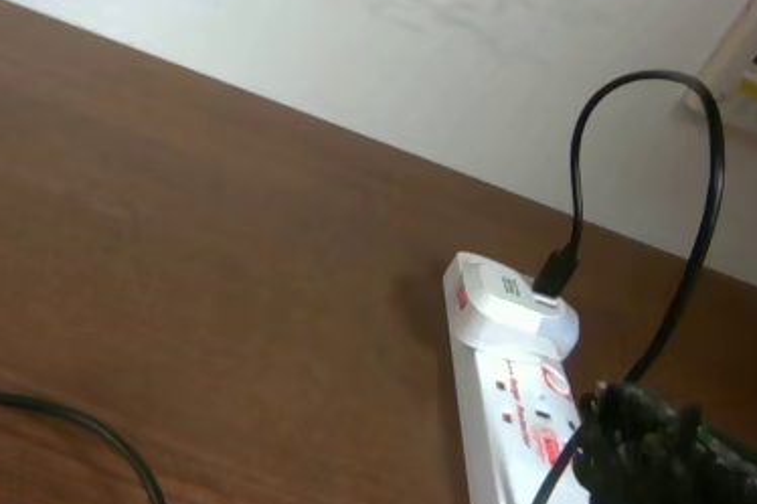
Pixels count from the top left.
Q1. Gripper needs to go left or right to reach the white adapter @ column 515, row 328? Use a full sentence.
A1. Measured against the claw, the white adapter @ column 515, row 328 lies right.

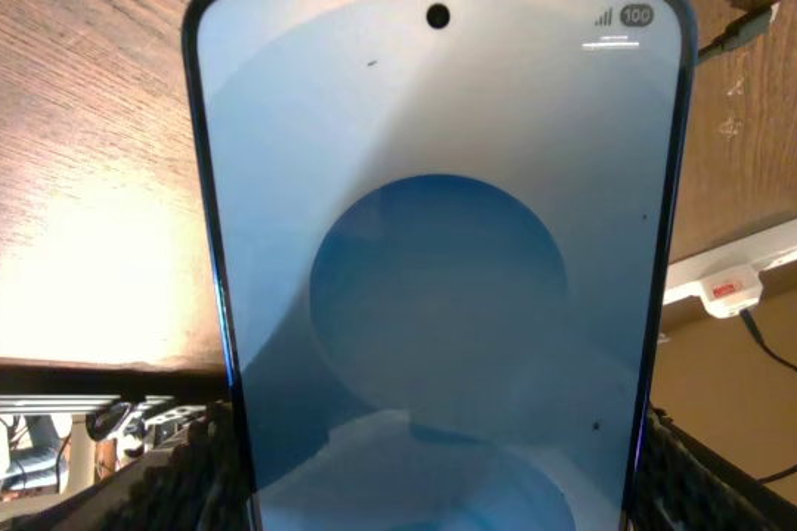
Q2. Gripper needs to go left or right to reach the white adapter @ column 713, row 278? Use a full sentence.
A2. Measured against the claw, the white adapter @ column 713, row 278 lies right.

